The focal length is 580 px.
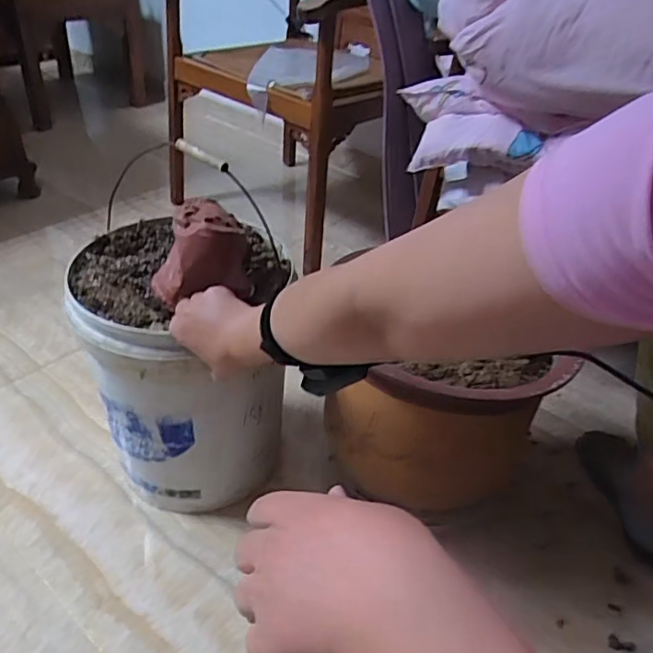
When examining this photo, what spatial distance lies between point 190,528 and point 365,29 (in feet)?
4.656

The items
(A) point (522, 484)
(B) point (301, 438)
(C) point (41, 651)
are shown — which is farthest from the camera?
(B) point (301, 438)

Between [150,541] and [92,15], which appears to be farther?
[92,15]

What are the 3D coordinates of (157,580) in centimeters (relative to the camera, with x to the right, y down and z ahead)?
(-24.5, 36.7, 85.2)

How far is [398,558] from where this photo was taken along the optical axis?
266 millimetres

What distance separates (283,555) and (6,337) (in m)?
1.206

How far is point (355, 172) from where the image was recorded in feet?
6.873

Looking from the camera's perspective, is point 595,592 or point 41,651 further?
point 595,592

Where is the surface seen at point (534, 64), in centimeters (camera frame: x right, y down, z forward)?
(28.8, -36.2, 79.7)

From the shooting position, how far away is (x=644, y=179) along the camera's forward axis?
24.0cm

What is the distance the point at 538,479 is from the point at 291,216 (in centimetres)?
114.9

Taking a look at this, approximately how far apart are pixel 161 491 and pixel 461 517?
0.483 meters

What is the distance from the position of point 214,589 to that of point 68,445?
400mm

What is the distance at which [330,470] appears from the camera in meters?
1.049

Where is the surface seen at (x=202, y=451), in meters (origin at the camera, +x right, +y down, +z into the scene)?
(-0.182, 0.183, 0.860)

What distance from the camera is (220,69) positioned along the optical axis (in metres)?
1.518

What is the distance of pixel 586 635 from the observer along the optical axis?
834 mm

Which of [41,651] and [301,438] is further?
[301,438]

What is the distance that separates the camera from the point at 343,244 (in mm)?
1744

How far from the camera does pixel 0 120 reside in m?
1.729

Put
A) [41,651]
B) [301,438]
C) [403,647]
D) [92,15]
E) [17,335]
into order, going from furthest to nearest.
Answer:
1. [92,15]
2. [17,335]
3. [301,438]
4. [41,651]
5. [403,647]

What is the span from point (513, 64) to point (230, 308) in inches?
21.24

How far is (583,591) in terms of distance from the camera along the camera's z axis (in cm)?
88.7
